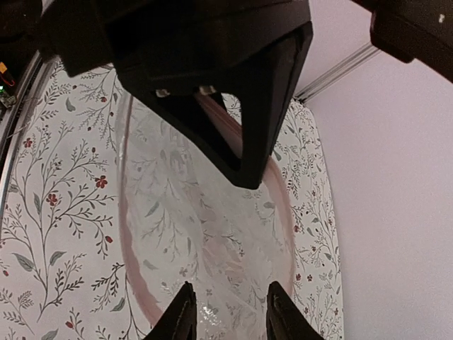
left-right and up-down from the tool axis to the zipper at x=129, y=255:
Left: 5.3 in, down: 5.9 in
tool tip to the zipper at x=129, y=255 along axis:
6.2 in
